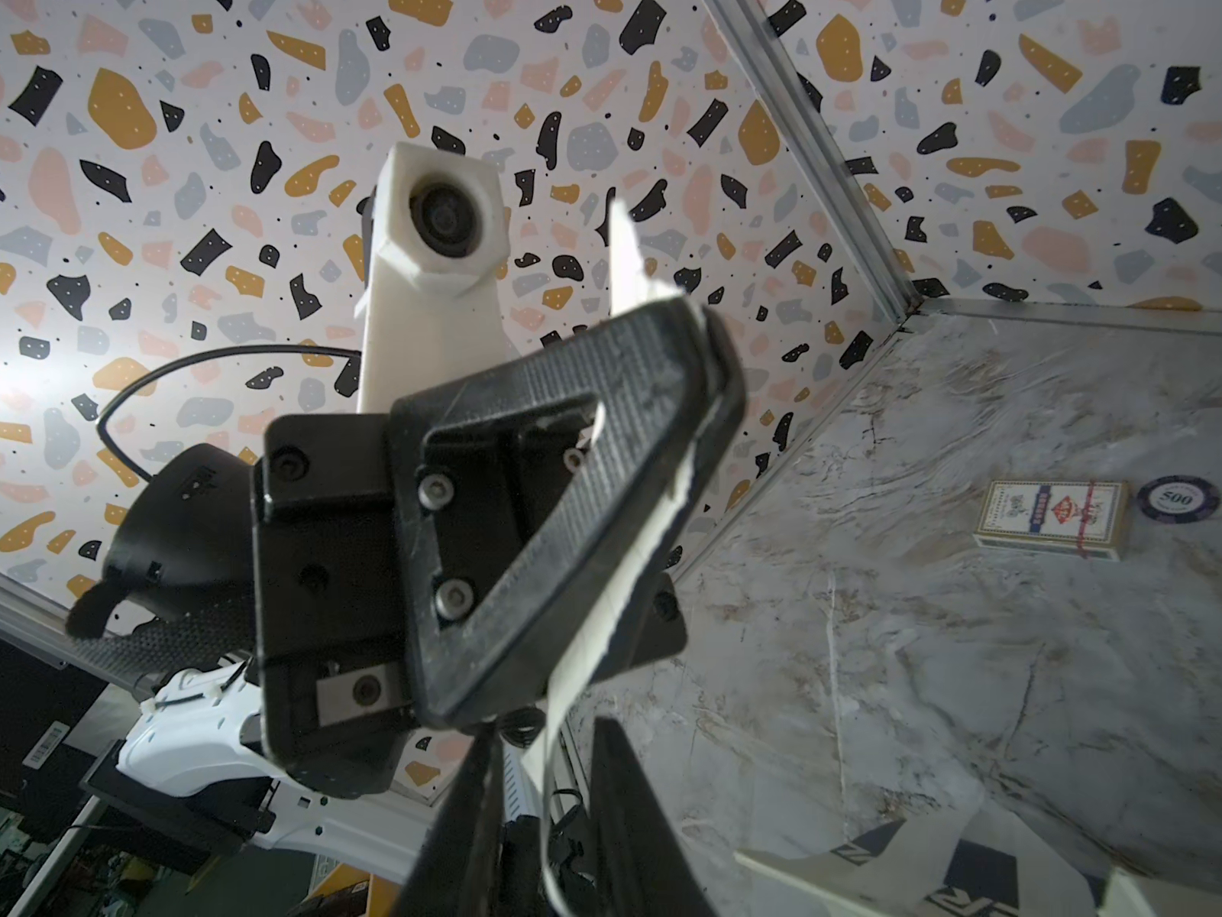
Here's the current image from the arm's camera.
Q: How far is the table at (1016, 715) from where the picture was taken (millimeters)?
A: 377 millimeters
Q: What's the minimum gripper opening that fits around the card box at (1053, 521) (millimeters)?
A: 58 millimeters
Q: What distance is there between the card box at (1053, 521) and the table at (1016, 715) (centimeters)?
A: 15.0 centimeters
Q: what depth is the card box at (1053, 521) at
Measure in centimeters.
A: 41.8 centimeters
